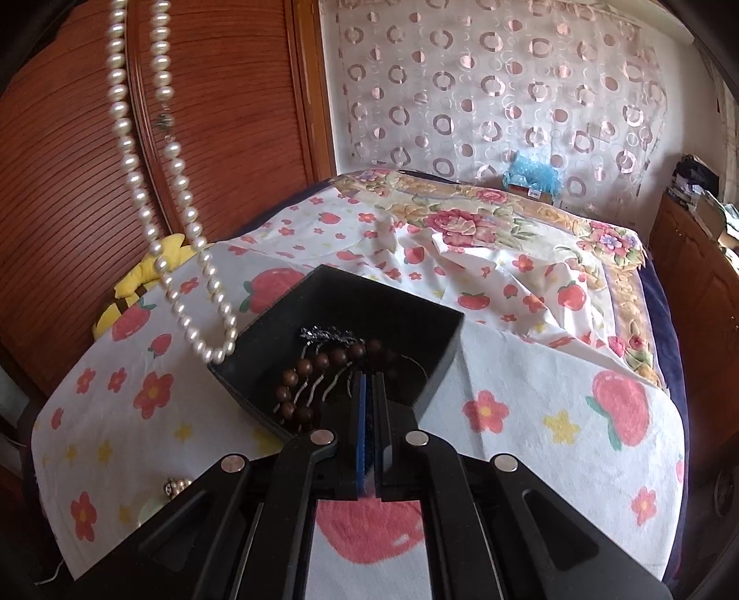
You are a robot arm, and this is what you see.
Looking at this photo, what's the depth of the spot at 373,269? 66.7 cm.
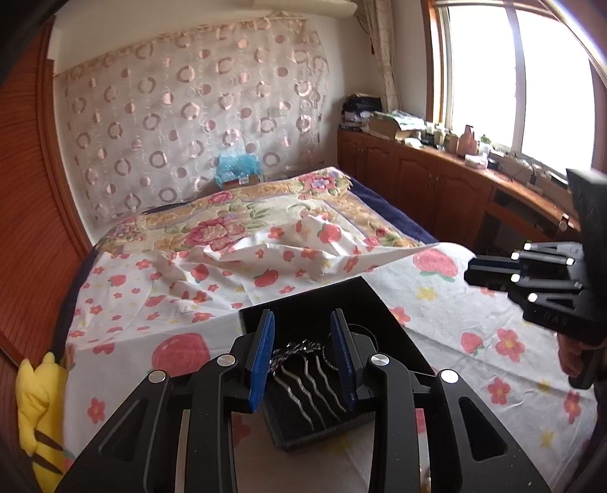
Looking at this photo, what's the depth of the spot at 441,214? 127.9 cm.
